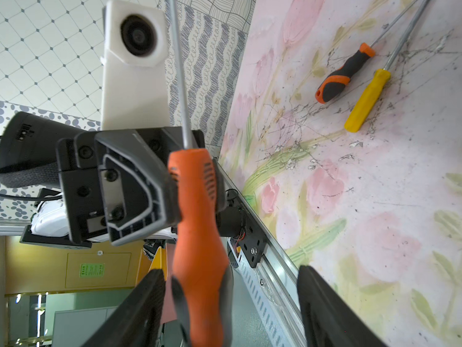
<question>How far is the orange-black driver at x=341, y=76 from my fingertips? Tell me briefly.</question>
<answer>The distance from the fingertips to the orange-black driver at x=341, y=76 is 26.9 cm.</answer>
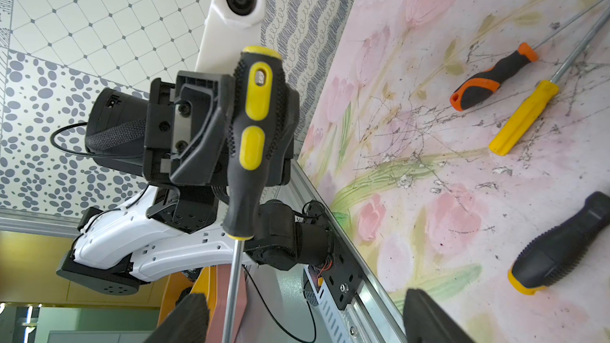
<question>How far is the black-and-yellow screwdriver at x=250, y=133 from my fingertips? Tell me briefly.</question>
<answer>The distance from the fingertips to the black-and-yellow screwdriver at x=250, y=133 is 6.7 cm.</answer>
